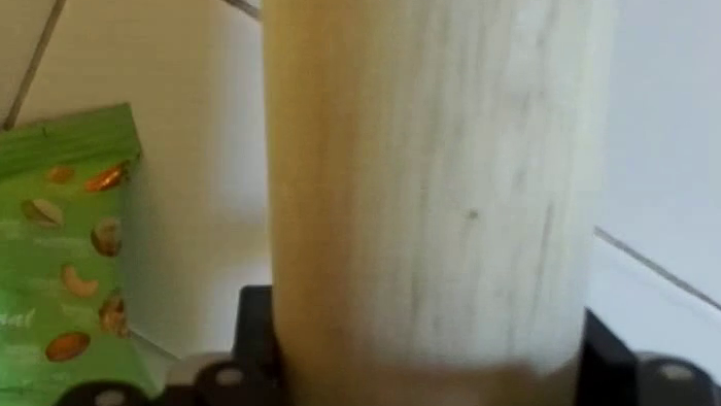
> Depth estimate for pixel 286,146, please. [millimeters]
Approximately 128 millimeters.
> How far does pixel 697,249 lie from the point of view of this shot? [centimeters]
21.7 centimeters, roughly.
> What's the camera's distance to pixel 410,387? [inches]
That's 5.2 inches.
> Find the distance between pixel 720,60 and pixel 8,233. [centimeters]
It's about 19.2 centimeters.
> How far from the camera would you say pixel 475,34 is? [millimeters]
Around 113 millimeters.
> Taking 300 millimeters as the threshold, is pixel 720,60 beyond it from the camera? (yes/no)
no
